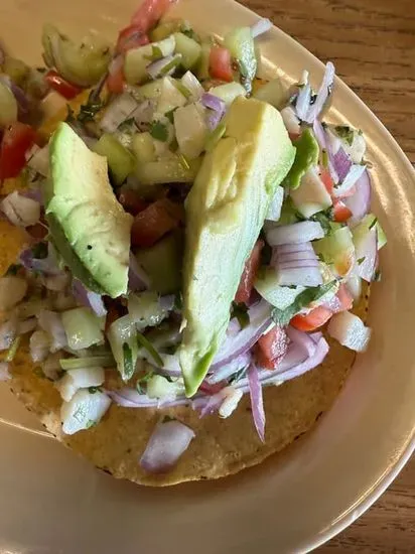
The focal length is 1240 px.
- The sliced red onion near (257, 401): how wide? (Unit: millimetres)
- about 4 mm
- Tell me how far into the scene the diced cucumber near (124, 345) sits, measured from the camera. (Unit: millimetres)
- about 392 mm
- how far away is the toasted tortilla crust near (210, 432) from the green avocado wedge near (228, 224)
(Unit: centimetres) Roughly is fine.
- about 11 cm
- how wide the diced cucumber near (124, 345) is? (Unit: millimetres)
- about 8 mm
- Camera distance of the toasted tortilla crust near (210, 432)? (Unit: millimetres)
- about 435 mm
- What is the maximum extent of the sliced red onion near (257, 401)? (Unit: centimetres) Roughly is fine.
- about 3 cm
